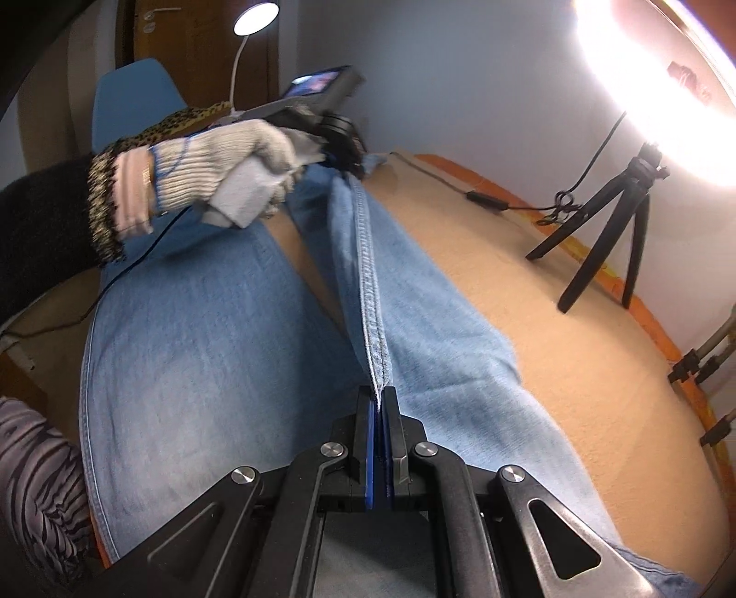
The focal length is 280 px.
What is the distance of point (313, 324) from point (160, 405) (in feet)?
0.43

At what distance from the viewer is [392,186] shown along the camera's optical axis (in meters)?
0.38

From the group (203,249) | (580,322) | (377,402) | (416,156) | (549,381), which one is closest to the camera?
(377,402)

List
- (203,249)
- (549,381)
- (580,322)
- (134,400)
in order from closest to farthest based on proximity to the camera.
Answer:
(134,400) → (549,381) → (580,322) → (203,249)

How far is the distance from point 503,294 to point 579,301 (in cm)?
10.0

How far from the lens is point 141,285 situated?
0.23 meters

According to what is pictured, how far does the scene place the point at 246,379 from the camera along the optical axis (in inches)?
6.85

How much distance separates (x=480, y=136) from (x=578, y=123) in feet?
0.66

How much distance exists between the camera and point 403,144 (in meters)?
0.61

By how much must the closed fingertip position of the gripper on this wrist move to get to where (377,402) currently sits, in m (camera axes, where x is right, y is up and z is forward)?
(0.002, 0.002, -0.018)

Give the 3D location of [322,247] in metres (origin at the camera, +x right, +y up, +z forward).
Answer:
(-0.045, 0.067, 0.274)

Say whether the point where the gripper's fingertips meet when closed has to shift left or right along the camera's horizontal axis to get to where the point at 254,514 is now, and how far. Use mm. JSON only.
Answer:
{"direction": "left", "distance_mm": 31}

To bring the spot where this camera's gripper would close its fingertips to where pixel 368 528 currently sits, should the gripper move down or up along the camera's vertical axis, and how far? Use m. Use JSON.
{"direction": "down", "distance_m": 0.077}

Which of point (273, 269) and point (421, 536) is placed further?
point (273, 269)

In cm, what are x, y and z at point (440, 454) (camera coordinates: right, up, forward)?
(2.1, -4.0, 7.5)

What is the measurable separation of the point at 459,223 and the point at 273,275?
22.0 centimetres

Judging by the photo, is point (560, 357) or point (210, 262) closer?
point (560, 357)

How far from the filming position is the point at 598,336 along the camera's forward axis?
0.21 m

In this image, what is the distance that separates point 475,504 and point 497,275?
0.801 ft

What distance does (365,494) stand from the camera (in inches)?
2.53

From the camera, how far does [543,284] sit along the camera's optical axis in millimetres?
256

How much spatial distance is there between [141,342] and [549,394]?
1.066 ft

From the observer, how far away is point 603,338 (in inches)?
8.39

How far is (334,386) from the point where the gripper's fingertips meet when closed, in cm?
5.4

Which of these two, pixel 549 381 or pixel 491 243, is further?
pixel 491 243

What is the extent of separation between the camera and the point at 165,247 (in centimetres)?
27.4

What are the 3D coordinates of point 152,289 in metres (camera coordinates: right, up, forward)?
(-0.213, 0.026, 0.223)
